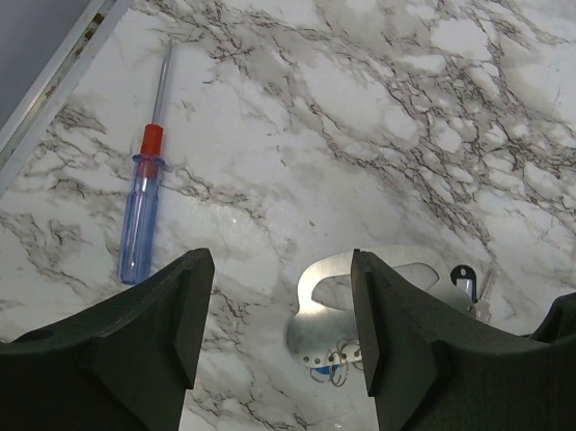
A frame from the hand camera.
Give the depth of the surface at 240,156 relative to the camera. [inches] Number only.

12.9

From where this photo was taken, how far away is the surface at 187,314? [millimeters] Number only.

119

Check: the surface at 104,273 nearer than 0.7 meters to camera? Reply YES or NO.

YES

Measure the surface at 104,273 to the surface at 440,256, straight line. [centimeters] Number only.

26.4

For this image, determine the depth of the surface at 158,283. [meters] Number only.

0.108

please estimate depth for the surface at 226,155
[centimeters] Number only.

32.8

